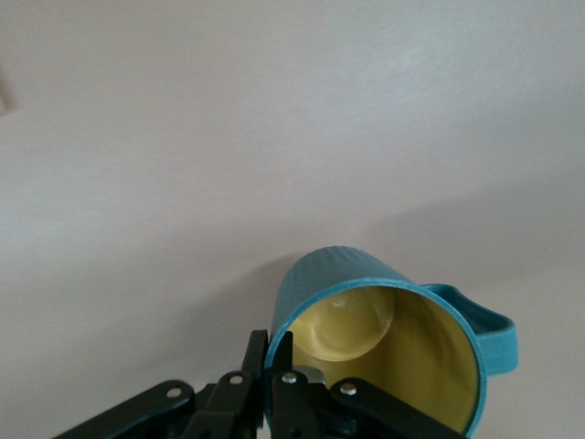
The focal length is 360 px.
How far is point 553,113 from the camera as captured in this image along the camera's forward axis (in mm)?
294

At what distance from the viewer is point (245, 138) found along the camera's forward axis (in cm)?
29.2

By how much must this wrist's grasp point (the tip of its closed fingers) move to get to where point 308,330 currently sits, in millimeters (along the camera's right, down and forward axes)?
(19, 6, 47)

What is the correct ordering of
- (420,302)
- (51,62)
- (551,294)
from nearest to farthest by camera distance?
(420,302), (51,62), (551,294)

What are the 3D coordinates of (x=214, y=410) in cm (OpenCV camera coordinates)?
(-2.2, 5.2, 9.7)

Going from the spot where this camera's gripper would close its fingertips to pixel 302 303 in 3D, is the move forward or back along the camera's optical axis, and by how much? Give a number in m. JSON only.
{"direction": "back", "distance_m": 0.034}

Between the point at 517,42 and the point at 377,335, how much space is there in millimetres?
262

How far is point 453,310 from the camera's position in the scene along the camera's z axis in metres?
0.137

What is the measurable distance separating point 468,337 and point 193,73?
26.6 cm

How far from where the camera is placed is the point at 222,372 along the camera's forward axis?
1.047 feet

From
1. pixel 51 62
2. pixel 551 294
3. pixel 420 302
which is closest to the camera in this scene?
pixel 420 302

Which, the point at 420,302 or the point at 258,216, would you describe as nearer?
the point at 420,302

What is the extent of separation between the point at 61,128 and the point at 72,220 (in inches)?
3.01

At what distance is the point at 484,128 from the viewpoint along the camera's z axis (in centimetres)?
29.4

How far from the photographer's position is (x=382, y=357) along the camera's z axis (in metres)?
0.200

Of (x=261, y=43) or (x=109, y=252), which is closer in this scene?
(x=261, y=43)

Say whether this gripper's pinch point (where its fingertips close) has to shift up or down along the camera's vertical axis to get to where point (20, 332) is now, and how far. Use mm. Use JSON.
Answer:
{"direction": "down", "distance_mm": 39}

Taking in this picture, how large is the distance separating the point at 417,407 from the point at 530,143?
0.816 ft

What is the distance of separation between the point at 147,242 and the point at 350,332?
18.9 cm

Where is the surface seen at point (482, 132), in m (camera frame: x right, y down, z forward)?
(0.157, -0.074, 0.295)

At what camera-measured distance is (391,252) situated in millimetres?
307

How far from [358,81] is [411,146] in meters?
0.069

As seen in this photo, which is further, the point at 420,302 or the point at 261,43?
the point at 261,43

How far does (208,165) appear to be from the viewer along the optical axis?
11.58 inches

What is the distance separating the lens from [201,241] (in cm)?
30.3

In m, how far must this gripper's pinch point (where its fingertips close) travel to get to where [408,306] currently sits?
0.081

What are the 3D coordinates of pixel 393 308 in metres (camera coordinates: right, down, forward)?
(0.059, 0.053, 0.212)
